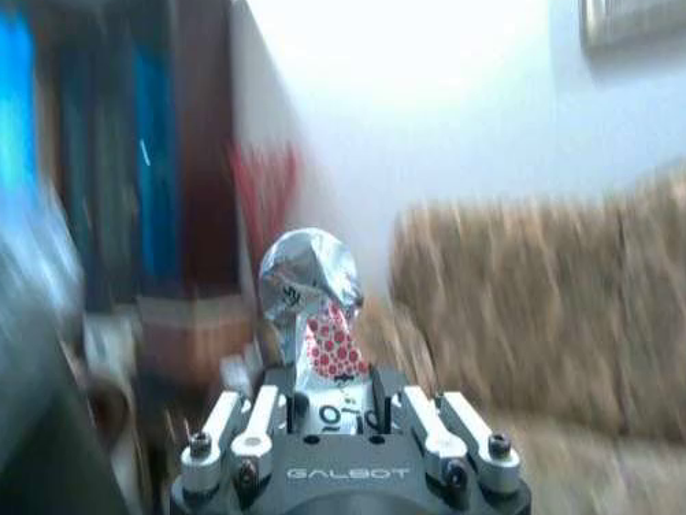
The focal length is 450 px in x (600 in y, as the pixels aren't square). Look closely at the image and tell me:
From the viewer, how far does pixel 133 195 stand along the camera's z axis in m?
2.113

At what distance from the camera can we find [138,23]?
1990mm

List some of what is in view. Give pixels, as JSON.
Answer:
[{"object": "white crumpled scrap", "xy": [310, 293]}]

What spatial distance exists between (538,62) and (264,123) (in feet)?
3.734

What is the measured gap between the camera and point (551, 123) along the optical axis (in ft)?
4.277

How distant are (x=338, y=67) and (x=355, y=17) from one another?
15.2 centimetres

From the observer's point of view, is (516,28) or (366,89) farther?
(366,89)

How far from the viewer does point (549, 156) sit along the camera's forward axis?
1311 millimetres

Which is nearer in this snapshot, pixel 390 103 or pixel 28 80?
pixel 390 103

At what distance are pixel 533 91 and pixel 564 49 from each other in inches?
4.33

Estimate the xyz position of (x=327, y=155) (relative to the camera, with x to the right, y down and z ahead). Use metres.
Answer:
(-0.064, -0.308, 1.780)

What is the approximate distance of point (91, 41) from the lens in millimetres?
2279

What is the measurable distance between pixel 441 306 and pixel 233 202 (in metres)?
1.197

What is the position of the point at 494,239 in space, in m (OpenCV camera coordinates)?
(0.389, -0.037, 1.178)

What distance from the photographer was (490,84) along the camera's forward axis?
55.04 inches

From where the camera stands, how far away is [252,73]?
2015 millimetres

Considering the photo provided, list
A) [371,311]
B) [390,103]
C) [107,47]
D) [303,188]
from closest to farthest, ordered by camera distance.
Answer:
[371,311] → [390,103] → [303,188] → [107,47]

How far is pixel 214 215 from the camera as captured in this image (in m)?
2.027
